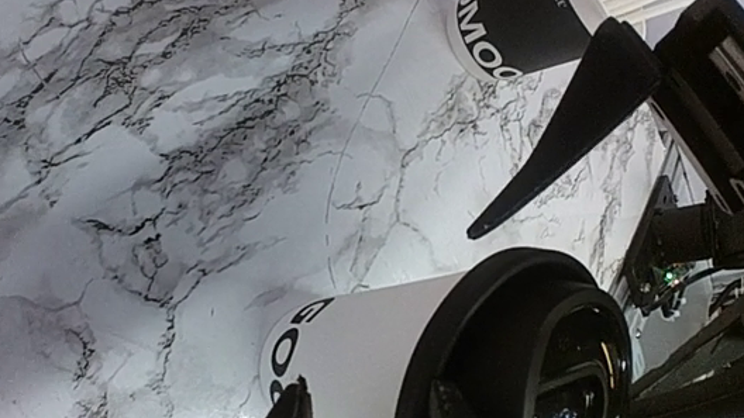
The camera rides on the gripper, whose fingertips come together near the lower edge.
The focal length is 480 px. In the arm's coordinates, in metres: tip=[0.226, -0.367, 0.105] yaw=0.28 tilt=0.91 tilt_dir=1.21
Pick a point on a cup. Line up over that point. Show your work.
Cup: pixel (530, 20)
Spot straight below the gripper: (369, 404)
Error right in the image ≈ 0.146 m
Error up in the image ≈ 0.165 m
Image right, in the arm's axes = (cos(yaw), sin(yaw)) = (cos(0.28), sin(0.28)) = (0.961, 0.276)
Image up, in the arm's axes = (-sin(yaw), cos(yaw)) = (-0.276, 0.961)
Move = error right × image right + error up × image up = 0.146 × (0.961, 0.276) + 0.165 × (-0.276, 0.961) = (0.095, 0.199) m
Goal = tip + move = (0.226, -0.367) + (0.095, 0.199) = (0.321, -0.168) m
Length of the move = √(0.095² + 0.199²) = 0.221 m
Lined up to begin with (within 0.02 m)? 0.221 ≥ 0.02, so no
